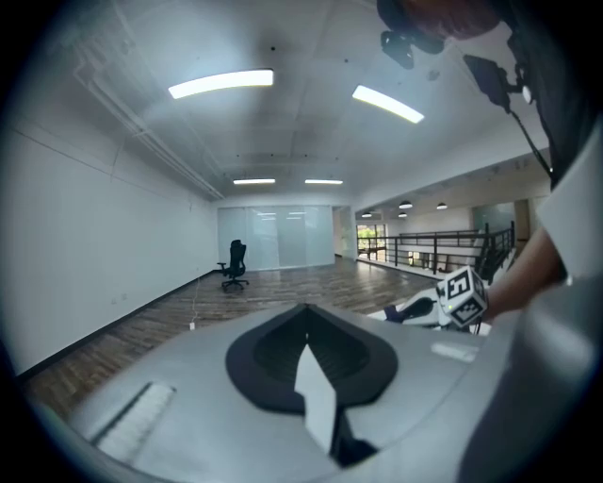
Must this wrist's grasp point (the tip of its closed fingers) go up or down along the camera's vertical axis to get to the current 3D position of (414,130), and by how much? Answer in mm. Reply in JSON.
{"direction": "up", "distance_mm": 2447}

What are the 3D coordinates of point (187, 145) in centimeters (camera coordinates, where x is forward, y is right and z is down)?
(237.9, -255.6, -206.3)

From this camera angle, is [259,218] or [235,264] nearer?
[235,264]

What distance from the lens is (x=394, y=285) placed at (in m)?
2.42

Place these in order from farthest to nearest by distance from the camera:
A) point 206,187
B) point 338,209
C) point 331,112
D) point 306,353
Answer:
point 338,209 → point 206,187 → point 331,112 → point 306,353

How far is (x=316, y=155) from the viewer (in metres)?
3.79

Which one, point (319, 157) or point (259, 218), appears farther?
point (259, 218)

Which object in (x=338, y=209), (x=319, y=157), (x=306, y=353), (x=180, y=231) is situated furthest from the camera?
(x=338, y=209)

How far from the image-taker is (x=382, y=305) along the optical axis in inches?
70.07

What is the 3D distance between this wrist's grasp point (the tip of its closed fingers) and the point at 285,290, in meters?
2.87

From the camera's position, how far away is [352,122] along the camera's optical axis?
2.48m

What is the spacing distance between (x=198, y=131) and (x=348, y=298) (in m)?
4.47

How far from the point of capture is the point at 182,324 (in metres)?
1.36

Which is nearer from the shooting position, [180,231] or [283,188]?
[180,231]

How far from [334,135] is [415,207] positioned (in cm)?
376.3

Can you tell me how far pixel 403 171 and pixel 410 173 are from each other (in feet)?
0.73

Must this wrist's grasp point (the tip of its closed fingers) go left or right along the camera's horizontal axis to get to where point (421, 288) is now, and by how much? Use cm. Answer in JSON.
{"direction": "right", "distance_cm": 217.7}

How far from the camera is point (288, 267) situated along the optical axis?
15.250 feet

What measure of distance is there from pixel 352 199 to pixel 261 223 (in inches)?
138.30

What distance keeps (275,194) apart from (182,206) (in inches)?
111.43

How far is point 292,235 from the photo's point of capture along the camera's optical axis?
15.528 ft

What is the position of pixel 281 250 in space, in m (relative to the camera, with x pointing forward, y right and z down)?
(4.636, -0.649, 0.453)

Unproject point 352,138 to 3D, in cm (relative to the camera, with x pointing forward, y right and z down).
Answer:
(300.1, 129.0, -244.9)

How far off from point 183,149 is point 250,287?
3479 mm

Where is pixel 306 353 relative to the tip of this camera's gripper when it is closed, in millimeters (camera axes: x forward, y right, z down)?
(265, 10, 316)

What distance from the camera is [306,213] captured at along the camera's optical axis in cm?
485.9

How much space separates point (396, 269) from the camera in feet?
11.20
